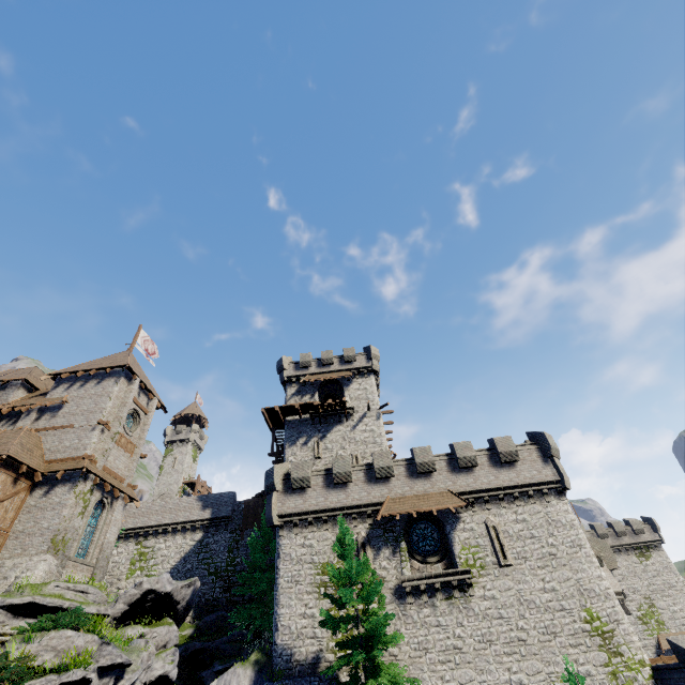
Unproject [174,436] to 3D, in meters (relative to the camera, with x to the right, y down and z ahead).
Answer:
(-33.78, 18.88, 69.06)

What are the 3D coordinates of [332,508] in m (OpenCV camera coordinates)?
(-0.69, 11.37, 23.41)

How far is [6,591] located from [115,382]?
47.8 feet

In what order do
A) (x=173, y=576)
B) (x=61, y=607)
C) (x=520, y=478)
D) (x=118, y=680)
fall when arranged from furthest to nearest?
1. (x=173, y=576)
2. (x=520, y=478)
3. (x=61, y=607)
4. (x=118, y=680)

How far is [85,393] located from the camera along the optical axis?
28.3 metres

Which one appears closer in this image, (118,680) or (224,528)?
(118,680)

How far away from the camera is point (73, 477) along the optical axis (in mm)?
23406

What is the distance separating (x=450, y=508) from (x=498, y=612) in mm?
5618

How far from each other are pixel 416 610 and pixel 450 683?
3.23 m

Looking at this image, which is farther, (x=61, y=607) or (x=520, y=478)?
(x=520, y=478)

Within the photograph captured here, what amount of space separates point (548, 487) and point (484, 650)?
1044 centimetres

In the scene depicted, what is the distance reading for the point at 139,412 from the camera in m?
30.7

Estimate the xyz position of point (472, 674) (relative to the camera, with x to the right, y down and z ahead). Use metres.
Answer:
(6.75, 17.25, 17.78)

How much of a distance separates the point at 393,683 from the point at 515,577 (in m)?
9.85

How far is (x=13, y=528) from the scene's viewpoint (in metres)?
21.5

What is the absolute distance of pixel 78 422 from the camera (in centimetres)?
2647

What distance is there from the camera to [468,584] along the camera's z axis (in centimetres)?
2006

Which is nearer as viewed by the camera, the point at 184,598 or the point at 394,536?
the point at 394,536

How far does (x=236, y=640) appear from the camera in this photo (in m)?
27.3

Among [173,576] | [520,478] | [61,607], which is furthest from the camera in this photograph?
[173,576]

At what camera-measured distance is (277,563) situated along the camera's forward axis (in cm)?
2198

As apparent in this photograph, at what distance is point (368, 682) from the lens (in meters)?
14.7

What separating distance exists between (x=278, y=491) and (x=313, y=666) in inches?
376
